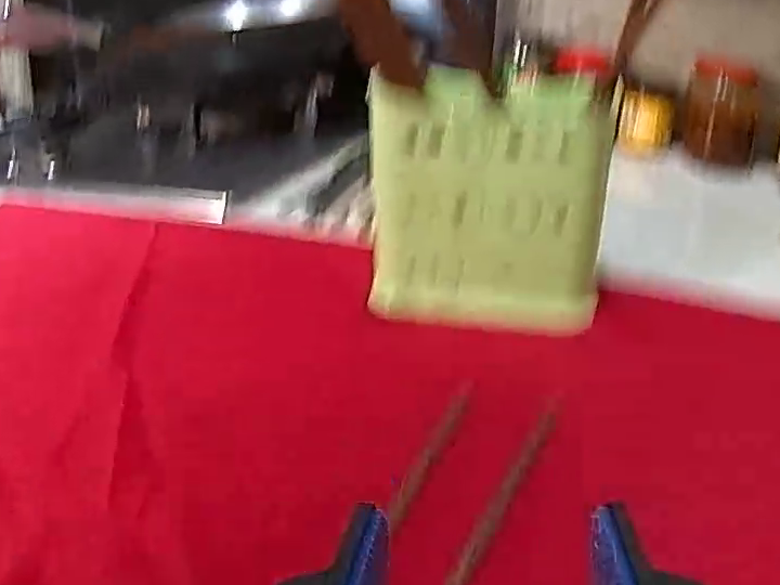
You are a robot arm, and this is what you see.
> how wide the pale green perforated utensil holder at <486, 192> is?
134 mm
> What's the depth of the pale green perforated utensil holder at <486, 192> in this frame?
372 mm
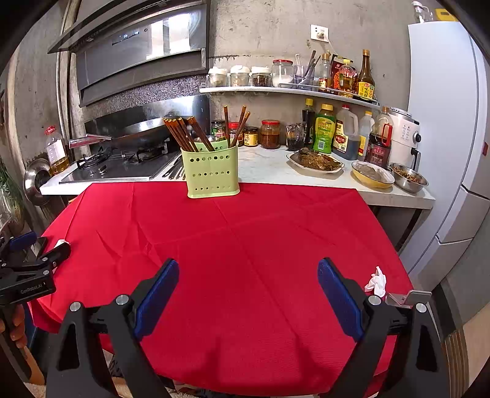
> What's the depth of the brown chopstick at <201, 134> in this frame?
388 mm
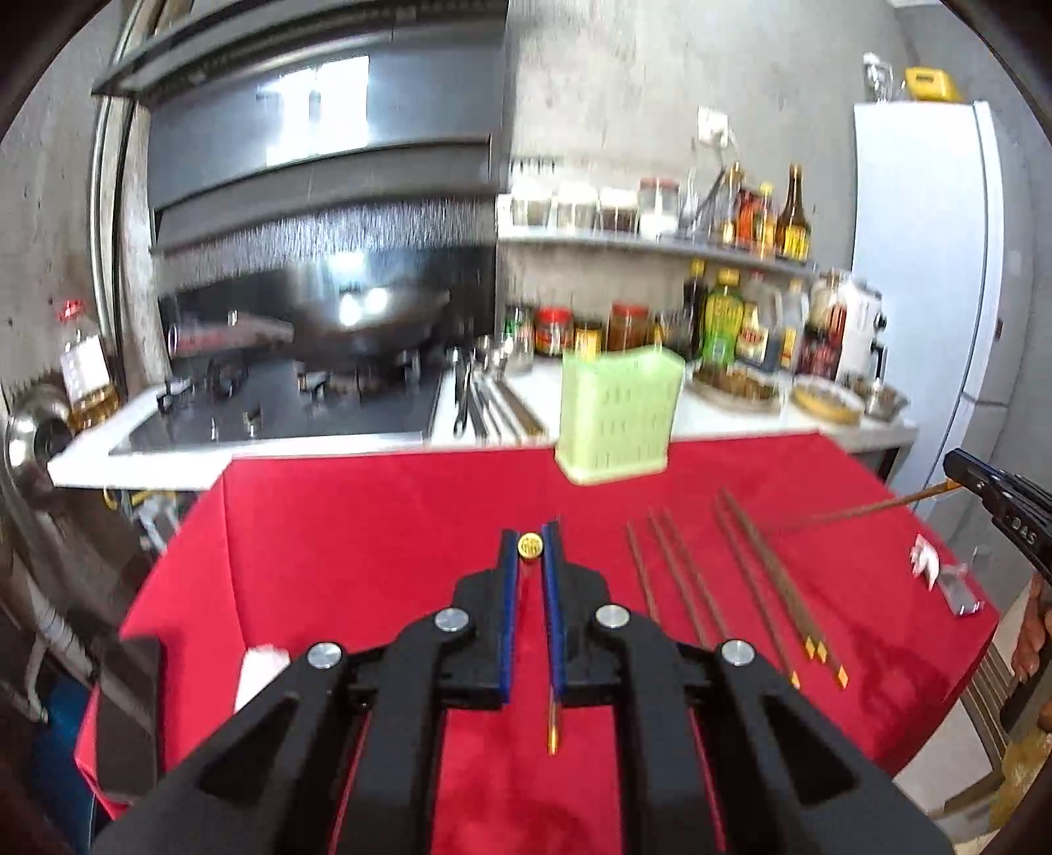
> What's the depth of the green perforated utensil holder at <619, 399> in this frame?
448 mm
